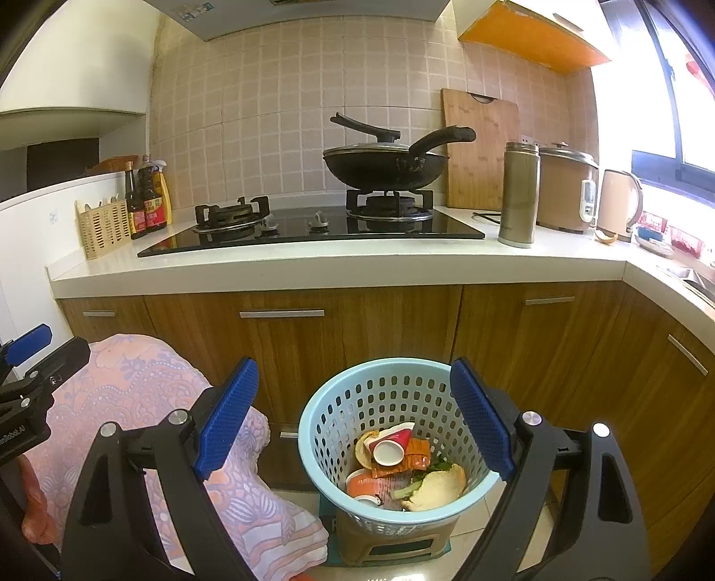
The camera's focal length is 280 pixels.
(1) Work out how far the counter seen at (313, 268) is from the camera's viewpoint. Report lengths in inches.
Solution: 15.4 inches.
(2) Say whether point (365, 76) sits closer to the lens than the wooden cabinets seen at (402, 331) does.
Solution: Nope.
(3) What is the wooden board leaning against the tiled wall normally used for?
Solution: Cutting and chopping food.
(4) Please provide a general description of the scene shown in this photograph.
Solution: The photograph shows a kitchen with a pale countertop, wood-finish cabinets and a tiled wall. Various cooking items and appliances are arranged along the countertop, and a perforated basket holding discarded items stands in front of the cabinets. Parts of black grippers with blue pads are visible in the foreground.
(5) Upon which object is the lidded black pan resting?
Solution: The lidded black pan is resting on the right burner of the gas stove.
